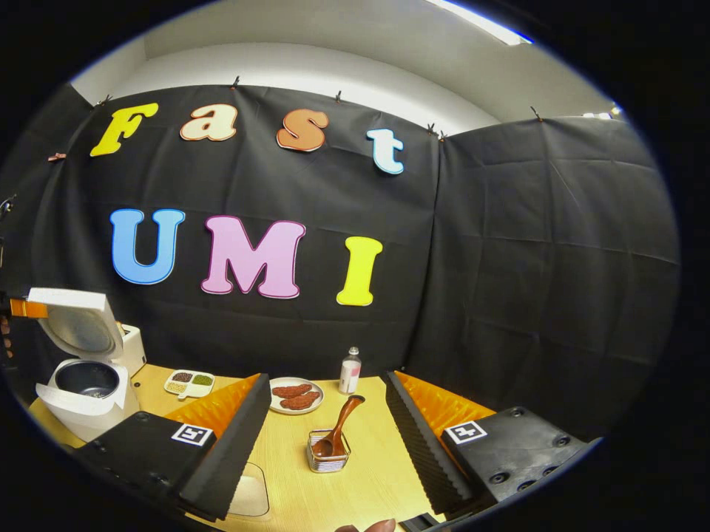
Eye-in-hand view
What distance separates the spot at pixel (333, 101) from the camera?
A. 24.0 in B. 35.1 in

B

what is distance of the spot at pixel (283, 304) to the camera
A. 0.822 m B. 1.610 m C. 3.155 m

A

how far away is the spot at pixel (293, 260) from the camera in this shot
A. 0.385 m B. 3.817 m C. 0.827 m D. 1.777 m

C

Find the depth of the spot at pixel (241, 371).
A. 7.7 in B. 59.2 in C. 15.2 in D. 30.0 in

D

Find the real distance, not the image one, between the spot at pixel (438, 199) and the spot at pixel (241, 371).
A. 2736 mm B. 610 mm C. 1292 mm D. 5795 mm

C

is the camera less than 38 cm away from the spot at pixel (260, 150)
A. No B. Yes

A

